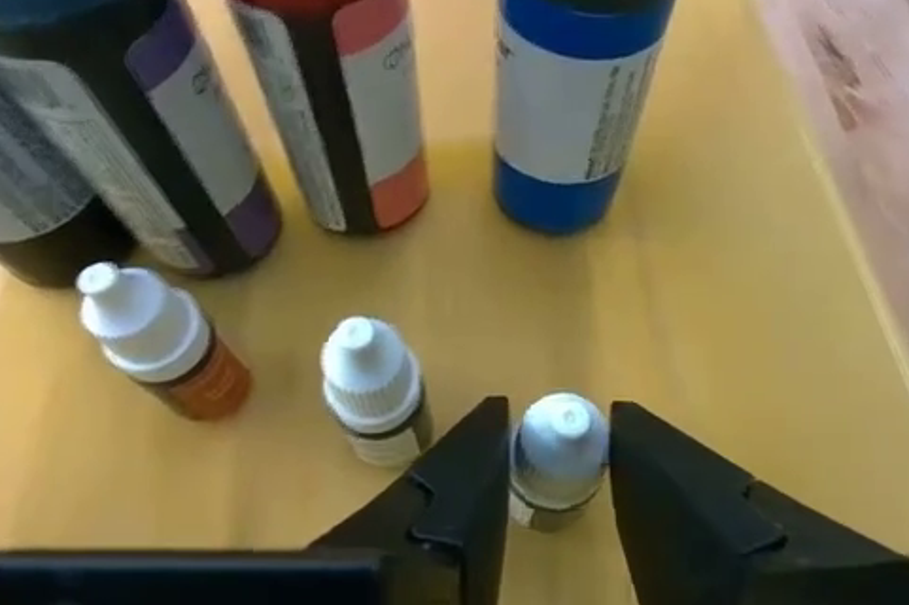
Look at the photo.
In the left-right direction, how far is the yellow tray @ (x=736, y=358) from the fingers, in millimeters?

45 mm to the right, approximately.

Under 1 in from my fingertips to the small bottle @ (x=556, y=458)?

yes

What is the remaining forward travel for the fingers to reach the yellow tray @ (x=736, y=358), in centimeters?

4.6 cm more.

